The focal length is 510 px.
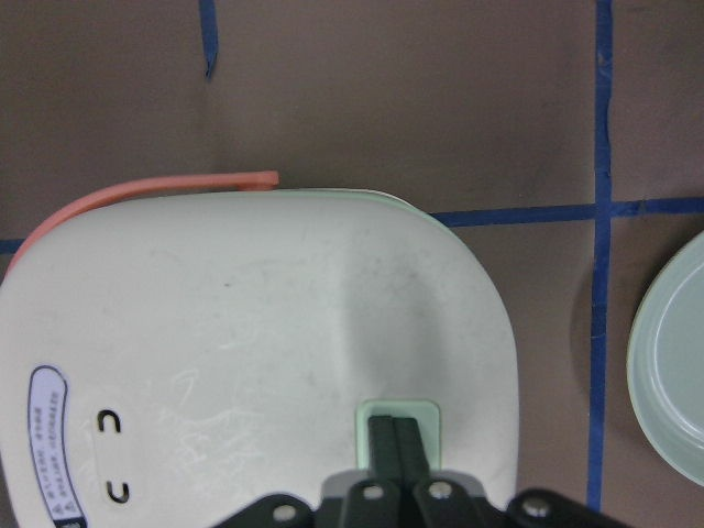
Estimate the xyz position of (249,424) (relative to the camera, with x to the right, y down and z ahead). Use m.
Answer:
(-0.036, 0.054, 0.167)

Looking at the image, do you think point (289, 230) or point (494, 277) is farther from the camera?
point (494, 277)

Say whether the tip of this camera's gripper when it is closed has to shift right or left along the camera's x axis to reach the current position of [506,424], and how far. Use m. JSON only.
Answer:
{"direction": "right", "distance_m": 0.038}

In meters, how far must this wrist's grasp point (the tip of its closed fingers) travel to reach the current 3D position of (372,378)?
0.02

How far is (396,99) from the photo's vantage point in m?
0.32

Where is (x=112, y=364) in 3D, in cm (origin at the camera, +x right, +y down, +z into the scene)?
(-8.2, 3.5, 17.0)

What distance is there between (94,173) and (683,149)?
1.241 ft

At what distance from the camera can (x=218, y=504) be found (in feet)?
0.56

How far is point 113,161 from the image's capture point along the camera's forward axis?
1.100 ft

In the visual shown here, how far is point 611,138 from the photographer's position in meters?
0.32

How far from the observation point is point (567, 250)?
0.33 meters

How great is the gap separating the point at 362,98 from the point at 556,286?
0.17 m

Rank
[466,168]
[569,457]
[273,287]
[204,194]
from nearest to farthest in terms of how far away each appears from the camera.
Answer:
[273,287] → [204,194] → [466,168] → [569,457]

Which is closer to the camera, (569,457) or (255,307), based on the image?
(255,307)

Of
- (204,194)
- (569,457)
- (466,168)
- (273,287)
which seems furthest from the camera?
(569,457)

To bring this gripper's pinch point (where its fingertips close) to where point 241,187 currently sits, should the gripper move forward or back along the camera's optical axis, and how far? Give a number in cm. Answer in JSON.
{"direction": "forward", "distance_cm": 3.7}

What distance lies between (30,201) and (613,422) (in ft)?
1.40

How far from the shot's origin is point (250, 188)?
19.4 cm

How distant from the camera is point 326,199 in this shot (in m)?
0.17

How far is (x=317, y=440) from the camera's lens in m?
0.17

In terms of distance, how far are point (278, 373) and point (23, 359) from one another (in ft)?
0.30

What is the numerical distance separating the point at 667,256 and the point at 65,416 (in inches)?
13.42

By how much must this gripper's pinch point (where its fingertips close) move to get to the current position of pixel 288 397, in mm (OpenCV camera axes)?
(-33, -16, 5)

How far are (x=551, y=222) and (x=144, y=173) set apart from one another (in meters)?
0.27

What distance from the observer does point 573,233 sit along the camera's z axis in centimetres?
32.7

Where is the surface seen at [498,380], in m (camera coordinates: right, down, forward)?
(0.046, 0.039, 0.167)

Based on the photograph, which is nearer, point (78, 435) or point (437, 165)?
point (78, 435)
